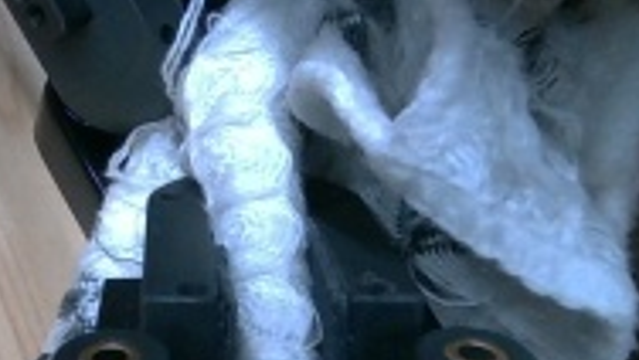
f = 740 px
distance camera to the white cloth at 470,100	9 cm
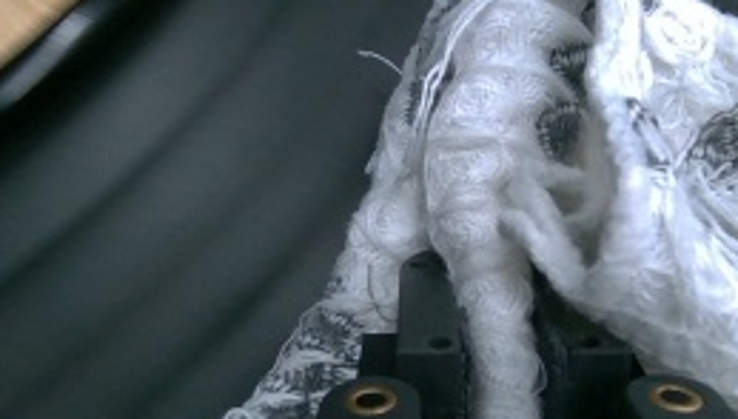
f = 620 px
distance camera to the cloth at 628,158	8 cm
